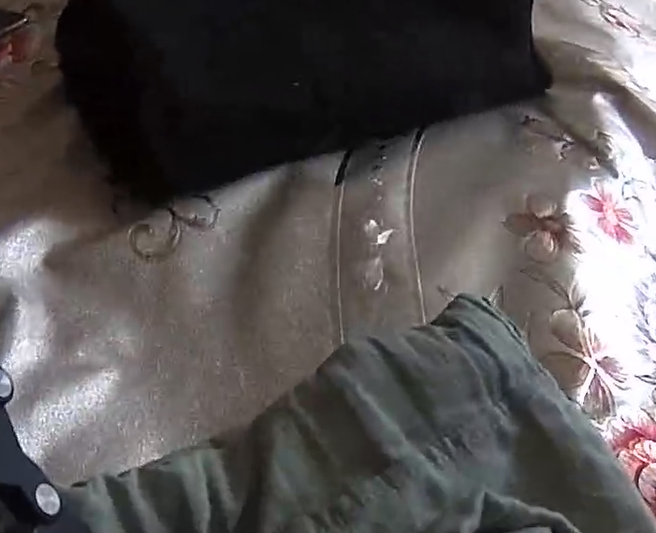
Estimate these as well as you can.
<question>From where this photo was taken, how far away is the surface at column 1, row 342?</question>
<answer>approx. 22 cm</answer>
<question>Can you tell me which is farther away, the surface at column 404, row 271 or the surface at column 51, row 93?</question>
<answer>the surface at column 51, row 93</answer>
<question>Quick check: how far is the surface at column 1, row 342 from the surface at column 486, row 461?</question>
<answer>approx. 16 cm</answer>
